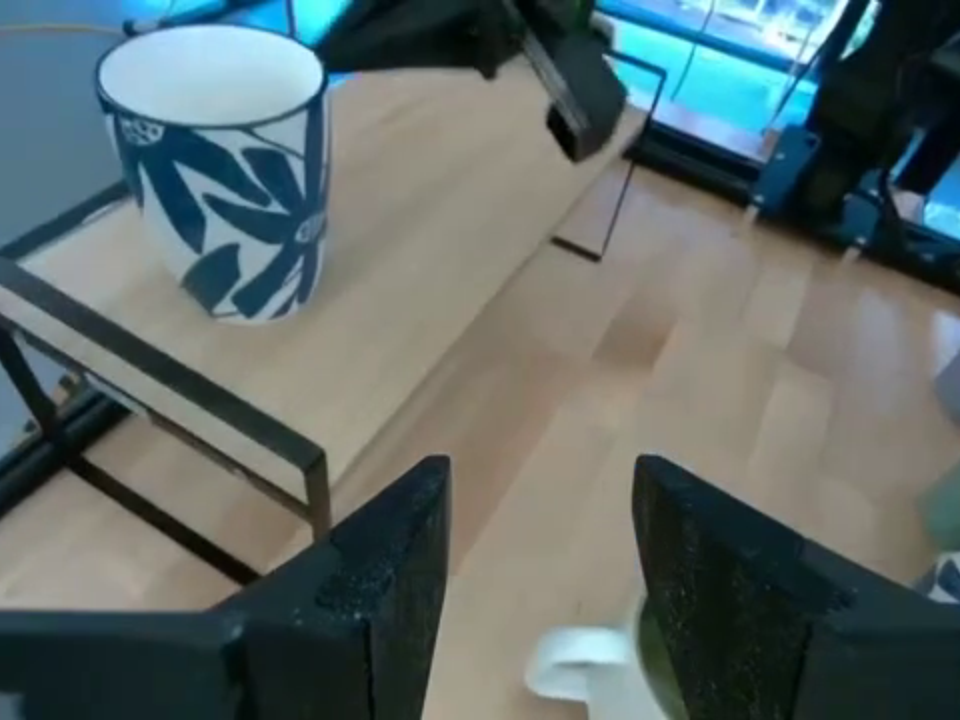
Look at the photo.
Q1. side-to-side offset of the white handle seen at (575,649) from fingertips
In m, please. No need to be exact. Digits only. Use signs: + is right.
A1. 0.03

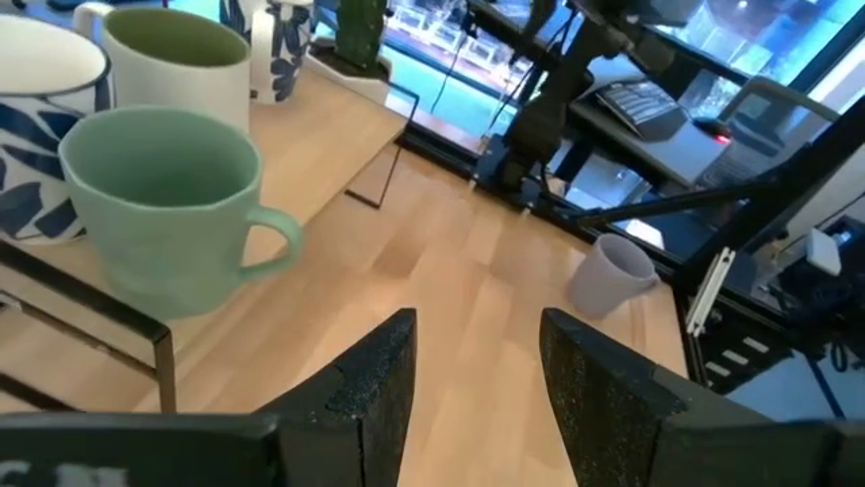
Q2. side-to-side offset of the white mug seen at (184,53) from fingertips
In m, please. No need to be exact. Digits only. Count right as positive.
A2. -0.21

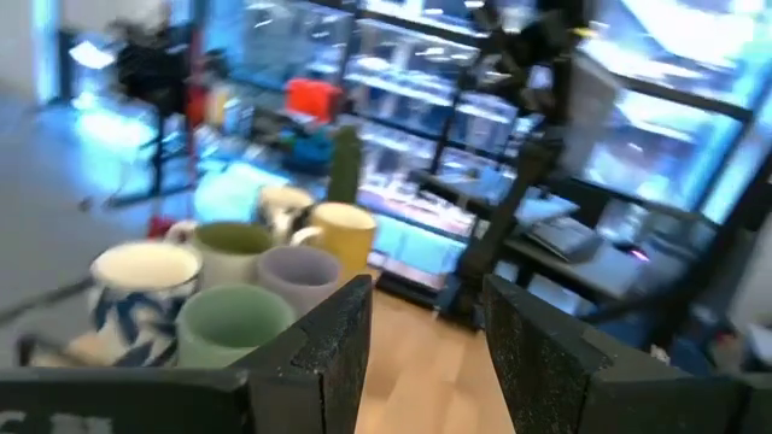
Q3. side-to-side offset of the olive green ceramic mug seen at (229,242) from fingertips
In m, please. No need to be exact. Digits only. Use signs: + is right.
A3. -0.21

